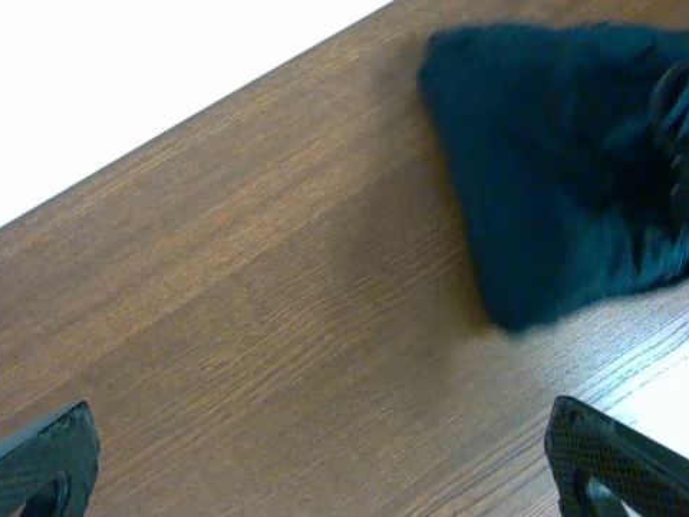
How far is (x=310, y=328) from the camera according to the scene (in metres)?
0.39

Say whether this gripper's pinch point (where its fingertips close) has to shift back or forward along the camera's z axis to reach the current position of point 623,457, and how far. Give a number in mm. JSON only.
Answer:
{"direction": "back", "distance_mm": 21}

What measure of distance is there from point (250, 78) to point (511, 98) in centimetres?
23.9

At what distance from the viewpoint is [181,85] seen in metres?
0.39

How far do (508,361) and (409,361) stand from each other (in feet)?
0.27

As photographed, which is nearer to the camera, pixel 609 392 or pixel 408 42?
pixel 609 392

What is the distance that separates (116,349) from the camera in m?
0.38

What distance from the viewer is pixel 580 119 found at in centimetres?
40.5

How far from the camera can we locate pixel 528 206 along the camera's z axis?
0.40 metres

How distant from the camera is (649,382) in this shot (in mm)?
389

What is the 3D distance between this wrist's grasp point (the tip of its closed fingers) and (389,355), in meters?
0.30

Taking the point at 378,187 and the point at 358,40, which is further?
the point at 358,40

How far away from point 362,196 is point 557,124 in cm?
17.9

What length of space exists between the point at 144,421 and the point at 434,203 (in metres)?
0.30

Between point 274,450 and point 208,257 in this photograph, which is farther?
point 208,257

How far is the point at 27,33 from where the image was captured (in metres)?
0.27

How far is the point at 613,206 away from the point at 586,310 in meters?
0.09

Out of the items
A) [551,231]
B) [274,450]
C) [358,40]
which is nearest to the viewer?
[274,450]

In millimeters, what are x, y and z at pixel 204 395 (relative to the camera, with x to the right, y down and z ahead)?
(-113, 111, 371)

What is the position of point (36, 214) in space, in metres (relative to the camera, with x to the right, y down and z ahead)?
(-0.273, -0.039, 0.399)

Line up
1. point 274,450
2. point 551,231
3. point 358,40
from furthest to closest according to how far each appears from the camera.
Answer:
point 358,40 → point 551,231 → point 274,450

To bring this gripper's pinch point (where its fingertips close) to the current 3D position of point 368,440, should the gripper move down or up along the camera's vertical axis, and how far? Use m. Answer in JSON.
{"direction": "down", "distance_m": 0.110}

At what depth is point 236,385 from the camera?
0.37 m

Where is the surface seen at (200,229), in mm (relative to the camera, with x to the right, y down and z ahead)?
(-126, -26, 403)

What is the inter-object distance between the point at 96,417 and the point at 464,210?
0.35 m

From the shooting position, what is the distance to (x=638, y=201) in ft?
1.28

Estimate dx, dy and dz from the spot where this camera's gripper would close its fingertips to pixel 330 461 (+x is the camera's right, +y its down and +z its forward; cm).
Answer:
(-0.6, 12.5, 26.8)
